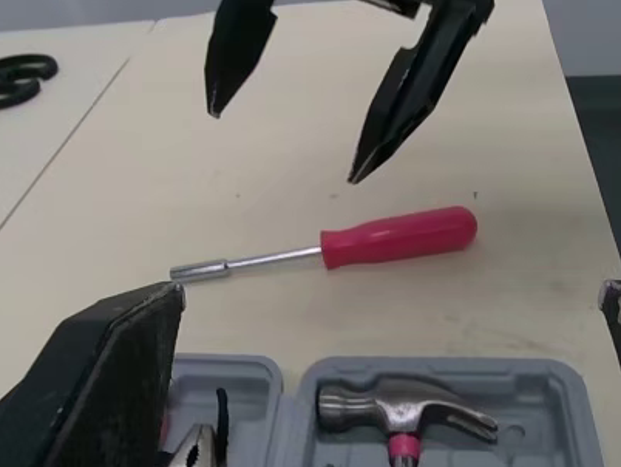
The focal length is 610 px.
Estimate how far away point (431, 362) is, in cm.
26.3
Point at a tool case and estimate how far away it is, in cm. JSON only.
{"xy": [544, 466], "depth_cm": 23.5}
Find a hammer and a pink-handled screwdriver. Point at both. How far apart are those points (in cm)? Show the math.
Hammer: pixel (396, 404), depth ≈ 25.1 cm
Pink-handled screwdriver: pixel (444, 229), depth ≈ 33.3 cm
Offset across the image ≈ 8.1 cm
Depth offset = 33.3 - 25.1 = 8.2 cm
Straight-line distance = √(offset across the image² + depth offset²) = √(8.1² + 8.2²) = 11.5 cm
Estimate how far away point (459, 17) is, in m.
0.22
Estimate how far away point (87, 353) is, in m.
0.07
